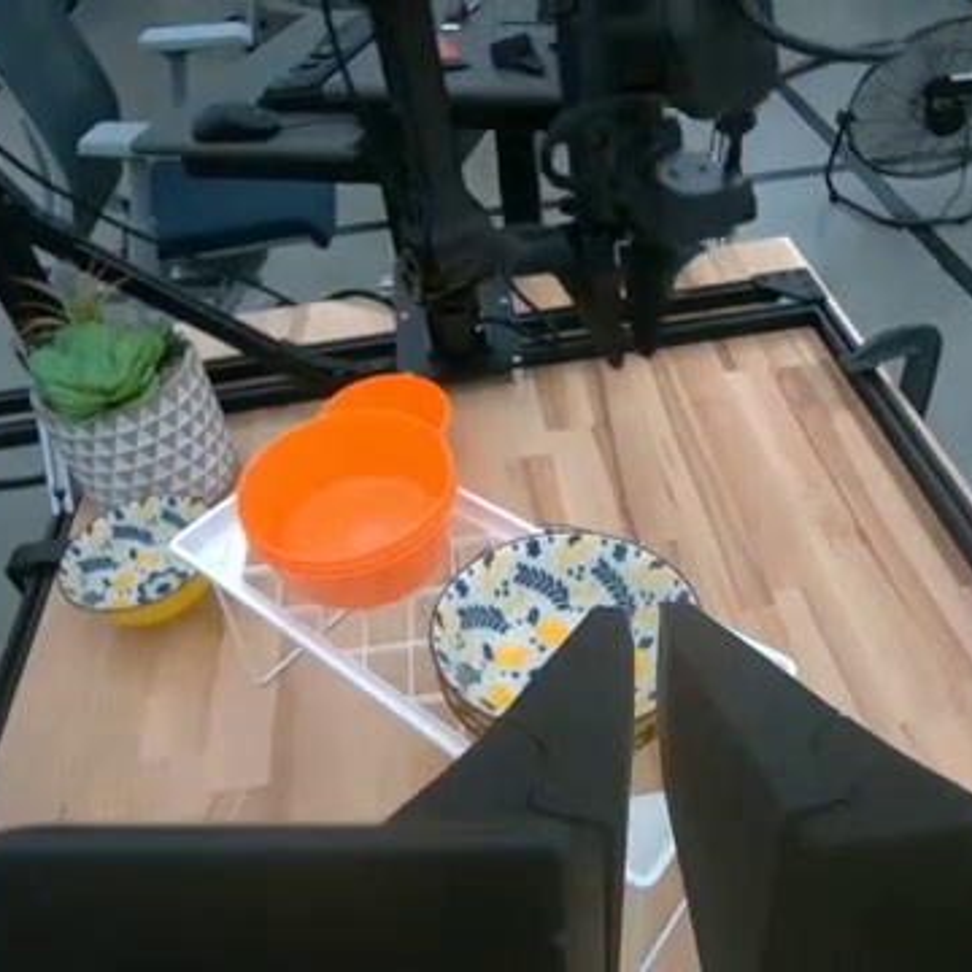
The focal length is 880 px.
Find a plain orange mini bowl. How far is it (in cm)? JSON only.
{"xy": [344, 503], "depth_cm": 52.3}
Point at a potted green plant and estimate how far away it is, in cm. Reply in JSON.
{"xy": [122, 392], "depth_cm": 67.3}
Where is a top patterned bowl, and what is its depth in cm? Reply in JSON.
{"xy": [519, 598], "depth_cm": 43.2}
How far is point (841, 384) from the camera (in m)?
0.834
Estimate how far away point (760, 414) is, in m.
0.810
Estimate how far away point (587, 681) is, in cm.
8.2
